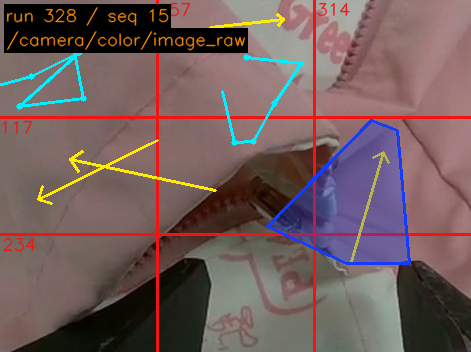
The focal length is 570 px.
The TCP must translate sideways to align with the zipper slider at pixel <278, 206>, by 0.006 m left.
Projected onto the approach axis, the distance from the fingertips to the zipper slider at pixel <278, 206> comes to 0.021 m.
